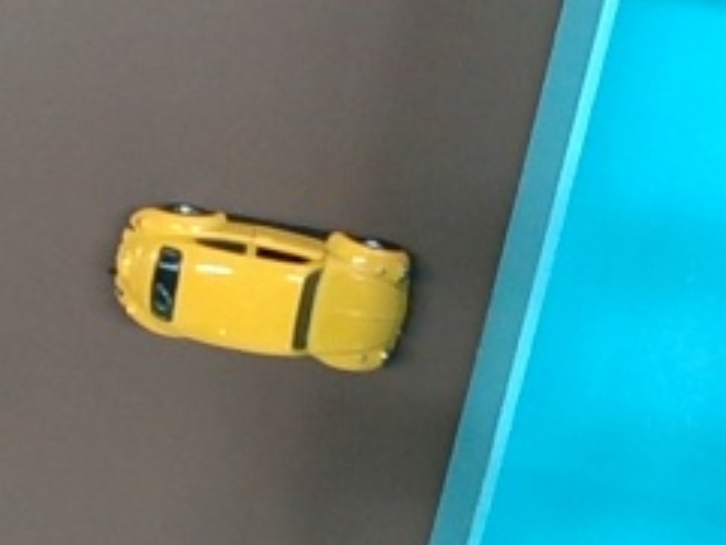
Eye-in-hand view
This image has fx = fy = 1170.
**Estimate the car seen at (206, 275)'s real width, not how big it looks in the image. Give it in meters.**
Roughly 0.045 meters

